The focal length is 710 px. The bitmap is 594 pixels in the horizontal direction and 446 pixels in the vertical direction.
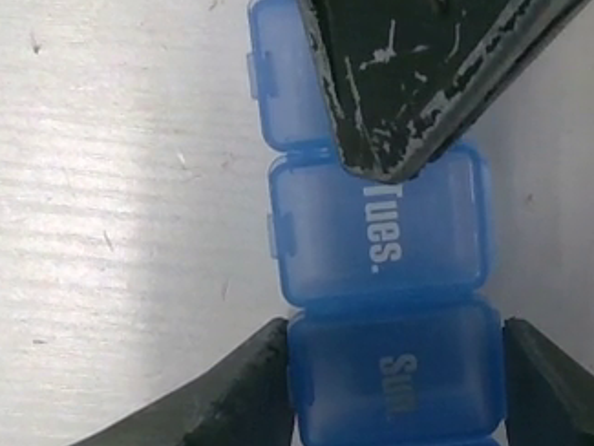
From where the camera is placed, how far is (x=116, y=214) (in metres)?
0.155

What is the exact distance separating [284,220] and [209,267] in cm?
3.2

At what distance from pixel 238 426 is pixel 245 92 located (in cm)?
7.5

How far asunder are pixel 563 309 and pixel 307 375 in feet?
0.194

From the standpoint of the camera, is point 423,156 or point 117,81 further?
point 117,81

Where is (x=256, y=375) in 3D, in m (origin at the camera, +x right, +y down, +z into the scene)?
(-0.006, 0.024, 0.113)

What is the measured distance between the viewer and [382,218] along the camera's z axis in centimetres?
12.7

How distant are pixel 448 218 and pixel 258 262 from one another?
0.045m

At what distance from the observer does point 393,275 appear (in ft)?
0.420

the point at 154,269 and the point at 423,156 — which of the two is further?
the point at 154,269

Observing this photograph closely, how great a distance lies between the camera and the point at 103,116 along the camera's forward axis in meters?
0.153

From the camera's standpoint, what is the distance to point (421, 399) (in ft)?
0.427

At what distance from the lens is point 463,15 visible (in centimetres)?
8.6

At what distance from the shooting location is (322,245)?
128mm

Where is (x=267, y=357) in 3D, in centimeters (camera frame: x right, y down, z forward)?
(-0.5, 2.3, 12.2)

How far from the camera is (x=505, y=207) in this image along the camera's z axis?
147 millimetres

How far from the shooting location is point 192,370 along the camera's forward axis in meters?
0.157

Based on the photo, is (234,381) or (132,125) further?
(132,125)

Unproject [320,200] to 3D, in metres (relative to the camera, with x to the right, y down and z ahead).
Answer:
(0.004, -0.004, 0.128)

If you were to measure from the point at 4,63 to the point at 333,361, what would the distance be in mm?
89

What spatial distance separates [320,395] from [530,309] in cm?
5.1

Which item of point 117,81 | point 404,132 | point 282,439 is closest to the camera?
point 404,132

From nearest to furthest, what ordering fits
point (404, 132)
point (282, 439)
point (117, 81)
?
point (404, 132)
point (282, 439)
point (117, 81)
